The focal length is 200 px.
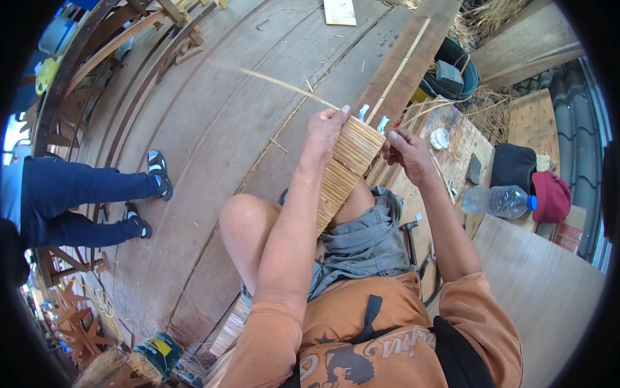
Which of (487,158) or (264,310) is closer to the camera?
(264,310)

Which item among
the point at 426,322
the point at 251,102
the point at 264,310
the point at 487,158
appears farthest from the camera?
the point at 251,102

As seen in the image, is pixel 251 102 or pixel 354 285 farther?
pixel 251 102

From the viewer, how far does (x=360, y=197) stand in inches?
14.99

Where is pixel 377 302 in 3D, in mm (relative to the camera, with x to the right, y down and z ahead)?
(110, 178, 282)

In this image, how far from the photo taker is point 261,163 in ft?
2.70

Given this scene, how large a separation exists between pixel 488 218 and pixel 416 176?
0.43 meters

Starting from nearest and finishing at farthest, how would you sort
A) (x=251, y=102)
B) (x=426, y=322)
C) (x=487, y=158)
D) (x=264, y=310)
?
1. (x=264, y=310)
2. (x=426, y=322)
3. (x=487, y=158)
4. (x=251, y=102)

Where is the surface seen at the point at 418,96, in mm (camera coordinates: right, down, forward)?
(492, -440, 740)

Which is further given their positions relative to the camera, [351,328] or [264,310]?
[351,328]

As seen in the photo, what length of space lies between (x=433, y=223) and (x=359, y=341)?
9.48 inches

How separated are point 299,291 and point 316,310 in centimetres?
7.5

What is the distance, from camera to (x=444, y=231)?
291 millimetres

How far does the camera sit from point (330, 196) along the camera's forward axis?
14.90 inches

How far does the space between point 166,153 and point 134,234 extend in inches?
18.83

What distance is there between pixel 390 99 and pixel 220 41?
104.9 centimetres

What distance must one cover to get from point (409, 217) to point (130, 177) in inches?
41.40

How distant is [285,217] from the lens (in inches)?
11.47

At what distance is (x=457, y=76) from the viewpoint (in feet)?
1.50

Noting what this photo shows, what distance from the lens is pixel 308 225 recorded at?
0.29m

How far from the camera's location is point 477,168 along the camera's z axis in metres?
0.48

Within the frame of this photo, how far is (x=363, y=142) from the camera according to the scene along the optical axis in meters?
0.34

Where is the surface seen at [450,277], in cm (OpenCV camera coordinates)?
(25.8, 15.5, 27.9)
